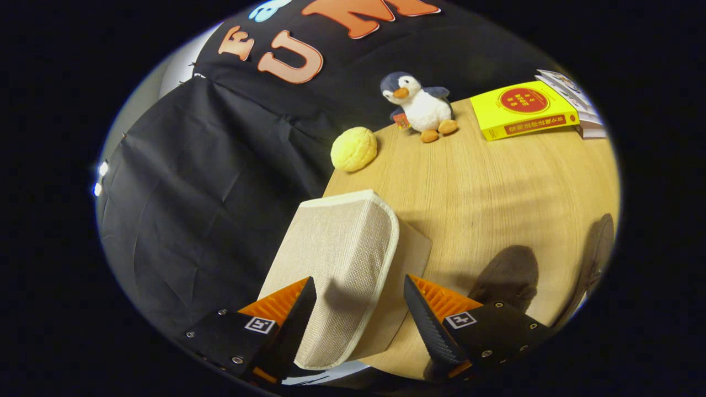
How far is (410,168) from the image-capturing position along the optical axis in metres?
0.43

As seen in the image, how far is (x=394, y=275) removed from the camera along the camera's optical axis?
0.20m

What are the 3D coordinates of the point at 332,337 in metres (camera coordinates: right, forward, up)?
(-0.025, 0.127, -0.144)

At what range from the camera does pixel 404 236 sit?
0.22 meters

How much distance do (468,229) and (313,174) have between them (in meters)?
0.88

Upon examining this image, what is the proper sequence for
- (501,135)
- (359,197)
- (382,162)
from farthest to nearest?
1. (382,162)
2. (501,135)
3. (359,197)

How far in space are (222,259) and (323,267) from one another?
752mm

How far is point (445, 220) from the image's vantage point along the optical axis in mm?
297

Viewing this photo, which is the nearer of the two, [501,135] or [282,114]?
[501,135]

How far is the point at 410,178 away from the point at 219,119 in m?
1.01

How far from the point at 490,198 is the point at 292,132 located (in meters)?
0.95

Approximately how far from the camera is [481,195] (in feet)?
0.86

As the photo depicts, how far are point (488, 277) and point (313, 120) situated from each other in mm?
1022

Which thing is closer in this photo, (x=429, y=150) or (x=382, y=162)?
(x=429, y=150)

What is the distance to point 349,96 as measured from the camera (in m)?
0.64

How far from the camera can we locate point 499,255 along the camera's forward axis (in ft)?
0.64

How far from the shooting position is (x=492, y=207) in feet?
0.79

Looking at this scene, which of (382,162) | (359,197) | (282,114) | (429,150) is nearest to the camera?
(359,197)

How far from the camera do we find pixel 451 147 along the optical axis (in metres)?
0.36

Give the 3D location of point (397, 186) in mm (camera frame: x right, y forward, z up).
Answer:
(95, 430, 55)

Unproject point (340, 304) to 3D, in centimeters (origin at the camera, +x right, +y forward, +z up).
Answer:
(-1.7, 14.3, -10.3)

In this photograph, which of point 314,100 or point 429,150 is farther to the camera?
point 314,100

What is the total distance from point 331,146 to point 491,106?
2.809 feet
